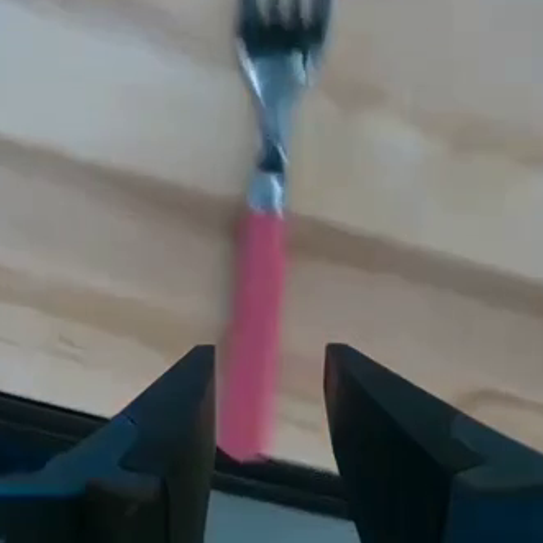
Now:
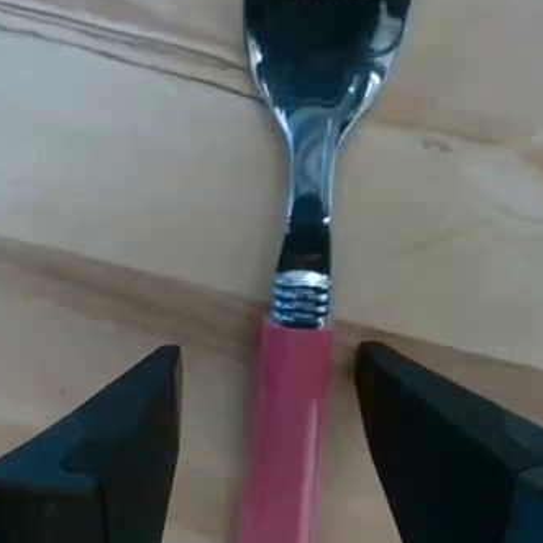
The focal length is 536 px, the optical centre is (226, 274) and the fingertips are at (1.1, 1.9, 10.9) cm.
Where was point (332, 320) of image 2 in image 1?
[288, 216]
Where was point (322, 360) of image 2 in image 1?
[282, 246]
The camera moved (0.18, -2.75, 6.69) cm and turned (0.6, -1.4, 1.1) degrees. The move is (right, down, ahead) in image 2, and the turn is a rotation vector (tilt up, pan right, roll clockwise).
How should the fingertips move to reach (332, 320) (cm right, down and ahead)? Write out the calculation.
Match in image 1: (288, 216)
Lens distortion: small
With the camera's turn undone = (288, 216) rotated by (-0.6, 1.4, -1.1) degrees = (300, 220)
Parallax in y = 220 - 320 = -100 px
Pixels from centre = 220 - 274 = -54 px
Depth = (focal length * move down - pixels from centre * move ahead) / parallax = (536 * (-2.75) - (-54) * 6.69) / (-100) = (-1474 - (-361.26)) / (-100) = -1112.74 / (-100) = 11.1 cm
Right of the camera = (x - centre x) * depth / focal length = (332 - 226) * 11.1 / 536 = 2.2 cm
Down from the camera = (y - centre y) * depth / focal length = (320 - 274) * 11.1 / 536 = 1.0 cm
From the fingertips = (right, down, depth) - fingertips = (2.2, 1.0, 11.1) - (1.1, 1.9, 10.9) = (1.1, -0.9, 0.2) cm
Between the fingers? yes
